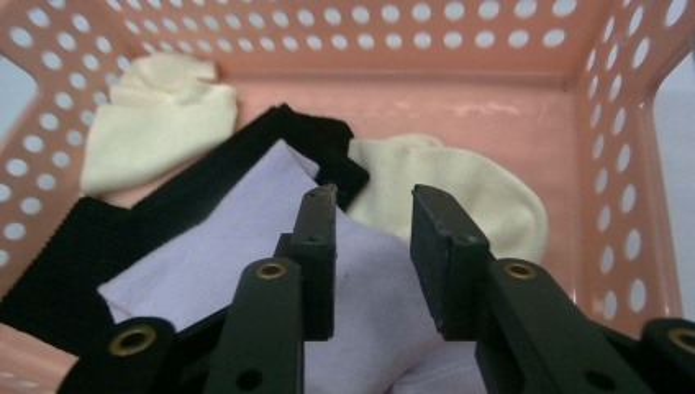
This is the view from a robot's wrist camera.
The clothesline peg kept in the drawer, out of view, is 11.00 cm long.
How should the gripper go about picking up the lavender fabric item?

Pinch a loose fold of the soft fabric gently and lift it slowly so it doesn't snag on the items around it.

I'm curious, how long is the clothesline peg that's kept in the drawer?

The clothesline peg is 11.00 cm long.

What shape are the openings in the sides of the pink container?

They are rounded, looking like circles or ovals.

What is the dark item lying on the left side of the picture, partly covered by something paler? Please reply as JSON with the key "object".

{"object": "black sock"}

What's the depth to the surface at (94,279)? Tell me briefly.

Roughly 17.7 centimetres.

